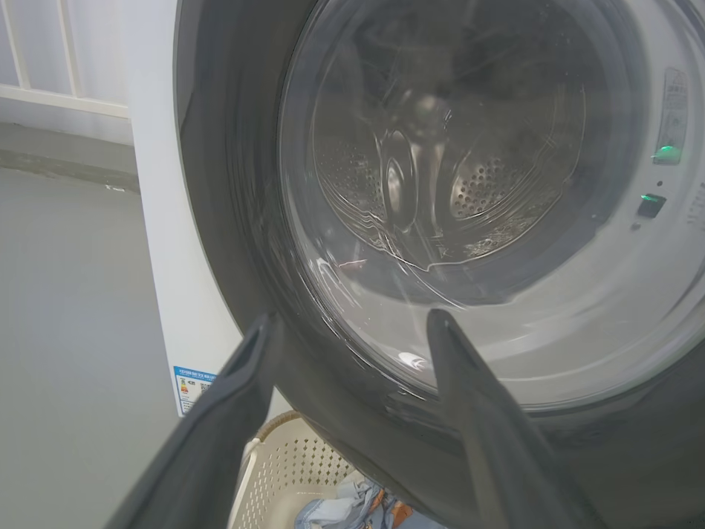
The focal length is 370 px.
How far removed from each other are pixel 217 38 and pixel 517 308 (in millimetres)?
370

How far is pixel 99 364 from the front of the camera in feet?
2.042

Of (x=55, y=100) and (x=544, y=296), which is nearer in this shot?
(x=544, y=296)

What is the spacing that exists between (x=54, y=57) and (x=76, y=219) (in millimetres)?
515

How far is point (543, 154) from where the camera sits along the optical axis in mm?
358

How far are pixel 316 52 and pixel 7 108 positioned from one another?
4.881 feet

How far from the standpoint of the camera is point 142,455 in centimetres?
51.1

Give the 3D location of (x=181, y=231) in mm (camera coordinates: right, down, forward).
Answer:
(-173, -34, 381)

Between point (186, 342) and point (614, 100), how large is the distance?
51.7 centimetres

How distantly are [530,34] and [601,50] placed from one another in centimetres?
5.9

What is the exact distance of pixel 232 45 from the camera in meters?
0.270

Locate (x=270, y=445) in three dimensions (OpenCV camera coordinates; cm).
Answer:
(-9.6, 21.2, 44.1)

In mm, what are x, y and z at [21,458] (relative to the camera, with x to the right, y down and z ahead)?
(-432, 254, 481)

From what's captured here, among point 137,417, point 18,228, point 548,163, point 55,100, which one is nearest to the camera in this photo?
point 548,163

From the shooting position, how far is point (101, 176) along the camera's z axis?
1143mm

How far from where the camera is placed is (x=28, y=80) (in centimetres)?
109.7

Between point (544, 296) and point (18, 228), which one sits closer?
point (544, 296)

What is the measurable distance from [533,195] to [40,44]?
1396mm

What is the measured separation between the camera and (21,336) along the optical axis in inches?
25.27

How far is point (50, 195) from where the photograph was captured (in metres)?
1.067

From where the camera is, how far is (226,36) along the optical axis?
0.268 metres

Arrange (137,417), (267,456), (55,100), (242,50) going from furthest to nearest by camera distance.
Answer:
(55,100), (137,417), (267,456), (242,50)

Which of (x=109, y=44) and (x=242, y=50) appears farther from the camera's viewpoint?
(x=109, y=44)
